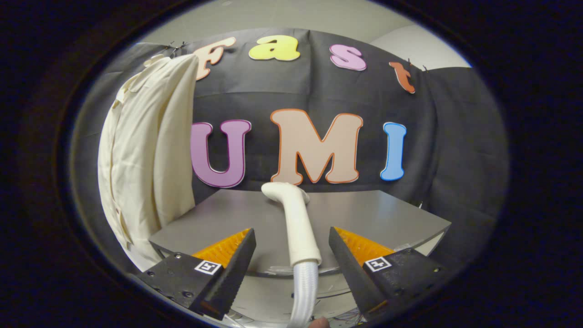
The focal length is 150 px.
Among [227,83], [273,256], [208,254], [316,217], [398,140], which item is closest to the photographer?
[208,254]

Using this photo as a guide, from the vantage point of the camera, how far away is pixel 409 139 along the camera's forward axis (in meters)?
0.579

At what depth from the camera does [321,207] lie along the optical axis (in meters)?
0.332

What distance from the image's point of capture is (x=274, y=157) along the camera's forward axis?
0.555 meters

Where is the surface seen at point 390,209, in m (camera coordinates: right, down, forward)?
(0.237, 0.112, 0.306)

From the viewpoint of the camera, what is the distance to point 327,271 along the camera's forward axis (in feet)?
0.432

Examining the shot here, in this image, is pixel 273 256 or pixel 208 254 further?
pixel 273 256

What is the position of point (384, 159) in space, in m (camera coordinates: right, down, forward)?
(0.398, -0.053, 0.584)

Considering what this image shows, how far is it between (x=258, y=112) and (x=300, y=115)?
0.527ft

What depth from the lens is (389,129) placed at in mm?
560

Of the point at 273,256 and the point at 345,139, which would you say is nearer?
the point at 273,256

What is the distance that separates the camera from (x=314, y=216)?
28.5 centimetres

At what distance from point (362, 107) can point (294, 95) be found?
0.954 ft

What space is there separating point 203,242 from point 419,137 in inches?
38.05

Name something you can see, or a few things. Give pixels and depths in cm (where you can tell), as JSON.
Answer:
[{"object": "white garment steamer", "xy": [295, 218], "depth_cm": 19.8}, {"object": "cream garment", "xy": [143, 154]}, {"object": "ribbed hose", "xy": [304, 291]}, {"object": "grey table", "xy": [373, 214], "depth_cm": 28.5}]

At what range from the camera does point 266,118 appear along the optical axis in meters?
0.521

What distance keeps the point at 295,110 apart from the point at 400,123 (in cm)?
51.9

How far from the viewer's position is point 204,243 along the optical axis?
0.167m
